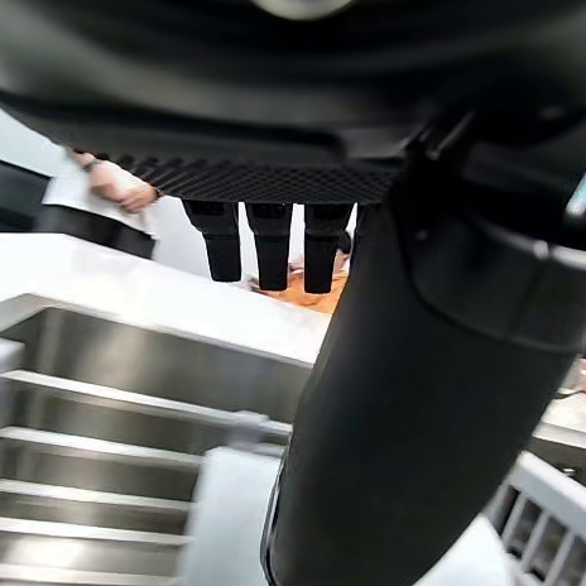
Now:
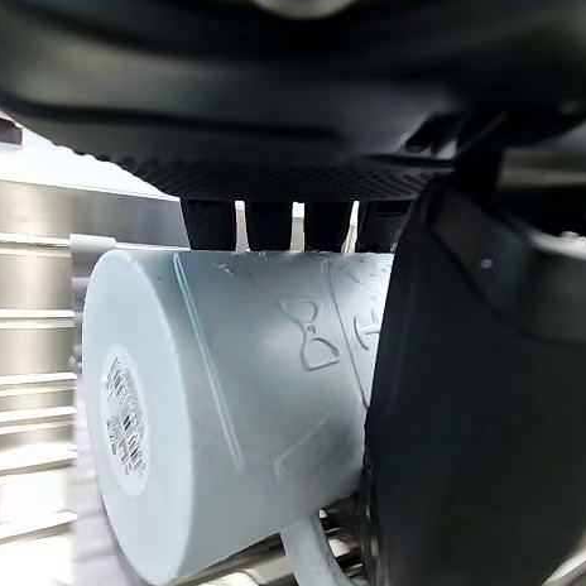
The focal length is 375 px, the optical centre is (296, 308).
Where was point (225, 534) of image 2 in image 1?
out of view
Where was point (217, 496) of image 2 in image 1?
out of view
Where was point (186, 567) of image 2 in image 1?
out of view
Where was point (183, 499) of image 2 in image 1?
out of view
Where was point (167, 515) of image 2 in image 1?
out of view
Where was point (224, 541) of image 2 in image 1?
out of view
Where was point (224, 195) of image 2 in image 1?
on the gripper
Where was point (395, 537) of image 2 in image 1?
on the gripper
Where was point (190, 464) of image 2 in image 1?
out of view
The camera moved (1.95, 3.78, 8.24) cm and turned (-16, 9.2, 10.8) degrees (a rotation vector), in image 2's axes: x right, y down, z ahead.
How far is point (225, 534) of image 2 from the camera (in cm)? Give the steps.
Match in image 1: out of view, so can't triangulate
Depth ≈ 6.7 cm
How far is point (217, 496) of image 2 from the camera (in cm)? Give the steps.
Match in image 1: out of view, so can't triangulate
Depth ≈ 6.5 cm
